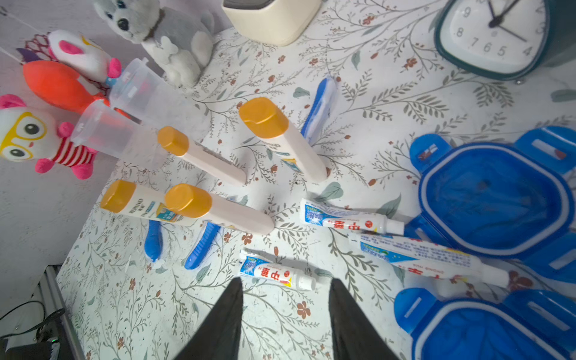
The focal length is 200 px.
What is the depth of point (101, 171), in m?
0.615
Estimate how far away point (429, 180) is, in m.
0.180
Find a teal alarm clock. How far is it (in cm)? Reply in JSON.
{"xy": [499, 38], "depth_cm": 16.4}
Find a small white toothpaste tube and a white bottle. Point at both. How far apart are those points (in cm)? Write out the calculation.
Small white toothpaste tube: pixel (429, 259), depth ≈ 15.5 cm
White bottle: pixel (265, 119), depth ≈ 14.6 cm
Offset across the image ≈ 16.0 cm
Depth offset = 15.5 − 14.6 = 0.9 cm
Distance = √(offset across the image² + depth offset²) = √(16.0² + 0.9²) = 16.0 cm
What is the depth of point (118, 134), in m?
0.376
